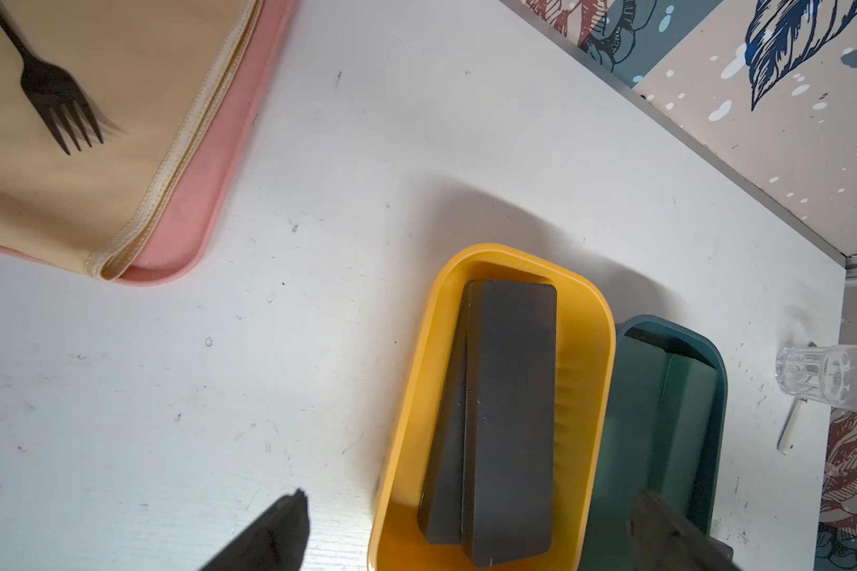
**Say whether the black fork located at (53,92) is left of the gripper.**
Yes

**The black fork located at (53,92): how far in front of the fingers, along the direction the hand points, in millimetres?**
Projected onto the approach axis, the distance from the fingertips to the black fork located at (53,92) comes to 174 millimetres.

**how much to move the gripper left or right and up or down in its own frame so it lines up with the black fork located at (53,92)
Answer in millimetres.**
The alignment correction needed for the black fork located at (53,92) in the gripper's frame is 242 millimetres to the left and 100 millimetres up.

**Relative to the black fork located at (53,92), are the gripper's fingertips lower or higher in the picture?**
In the picture, the gripper's fingertips appear lower than the black fork located at (53,92).

